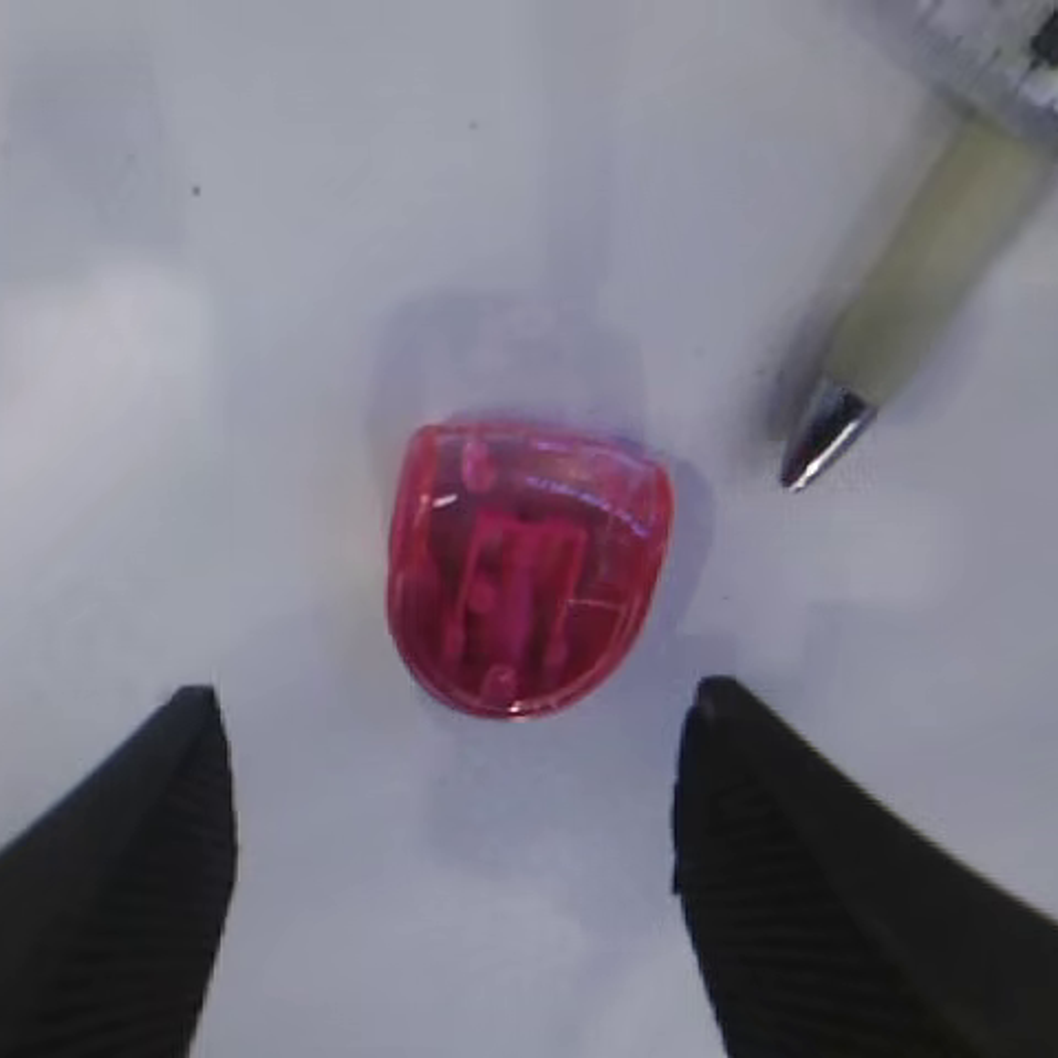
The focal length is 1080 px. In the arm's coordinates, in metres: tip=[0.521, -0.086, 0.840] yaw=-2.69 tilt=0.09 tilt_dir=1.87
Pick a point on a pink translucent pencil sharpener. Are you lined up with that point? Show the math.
Pink translucent pencil sharpener: pixel (527, 567)
Where the gripper would land: (447, 576)
Gap right in the image: about 0.012 m
Gap up in the image: about 0.001 m
Image right, in the arm's axes = (cos(yaw), sin(yaw)) = (cos(-2.69), sin(-2.69)) = (-0.900, -0.436)
Image up, in the arm's axes = (-sin(yaw), cos(yaw)) = (0.436, -0.900)
Move = gap right * image right + gap up * image up = 0.012 * (-0.900, -0.436) + 0.001 * (0.436, -0.900) = (-0.010, -0.006) m
Target = tip + move = (0.521, -0.086) + (-0.010, -0.006) = (0.511, -0.092) m
Distance to move = sqrt((-0.010)^2 + (-0.006)^2) = 0.012 m
Lined up (within 0.02 m)? 0.012 < 0.02, so yes
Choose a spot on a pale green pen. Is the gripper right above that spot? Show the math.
Pale green pen: pixel (895, 309)
Where the gripper would land: (447, 576)
Gap right in the image: about 0.058 m
Gap up in the image: about 0.033 m
Image right, in the arm's axes = (cos(yaw), sin(yaw)) = (cos(-2.69), sin(-2.69)) = (-0.900, -0.436)
Image up, in the arm's axes = (-sin(yaw), cos(yaw)) = (0.436, -0.900)
Move = gap right * image right + gap up * image up = 0.058 * (-0.900, -0.436) + 0.033 * (0.436, -0.900) = (-0.038, -0.055) m
Target = tip + move = (0.521, -0.086) + (-0.038, -0.055) = (0.483, -0.141) m
Distance to move = sqrt((-0.038)^2 + (-0.055)^2) = 0.067 m
Lined up (within 0.02 m)? 0.067 >= 0.02, so no
